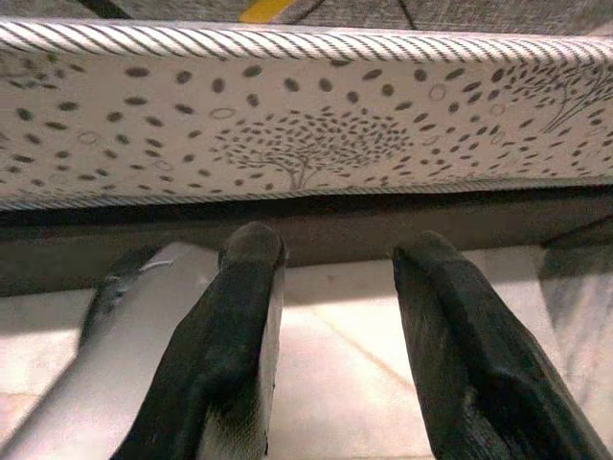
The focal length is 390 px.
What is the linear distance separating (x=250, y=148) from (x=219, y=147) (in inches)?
0.67

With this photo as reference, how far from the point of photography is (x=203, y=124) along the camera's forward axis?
19.3 centimetres

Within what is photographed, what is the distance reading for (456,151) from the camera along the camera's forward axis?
0.849 ft

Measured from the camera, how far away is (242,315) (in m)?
0.06

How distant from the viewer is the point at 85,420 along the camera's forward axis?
0.381ft

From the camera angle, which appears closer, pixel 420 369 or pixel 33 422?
pixel 420 369

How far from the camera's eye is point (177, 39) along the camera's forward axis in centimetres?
14.2

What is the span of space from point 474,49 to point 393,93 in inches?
1.53

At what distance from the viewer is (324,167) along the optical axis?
25.8 centimetres

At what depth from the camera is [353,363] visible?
1.679ft

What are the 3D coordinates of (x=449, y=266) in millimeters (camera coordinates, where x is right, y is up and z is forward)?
(27, -8, 74)

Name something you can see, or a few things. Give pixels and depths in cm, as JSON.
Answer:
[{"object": "mattress", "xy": [307, 144], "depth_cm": 22.7}]

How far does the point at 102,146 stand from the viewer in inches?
7.85

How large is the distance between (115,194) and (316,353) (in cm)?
34.4

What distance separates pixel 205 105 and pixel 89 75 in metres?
0.05

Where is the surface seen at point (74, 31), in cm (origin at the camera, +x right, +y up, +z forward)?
(-7.9, 6.7, 13.4)

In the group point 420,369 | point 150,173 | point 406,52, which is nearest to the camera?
point 420,369

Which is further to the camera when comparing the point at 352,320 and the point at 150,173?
the point at 352,320
